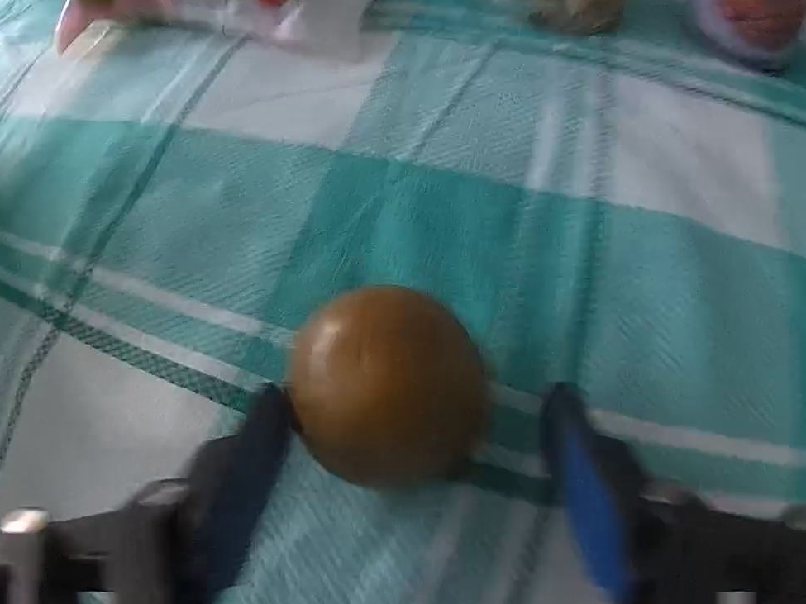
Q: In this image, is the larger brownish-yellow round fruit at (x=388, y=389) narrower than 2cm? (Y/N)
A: N
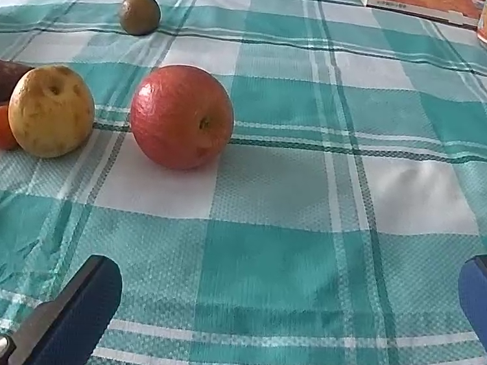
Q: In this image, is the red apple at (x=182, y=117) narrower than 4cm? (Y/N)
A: N
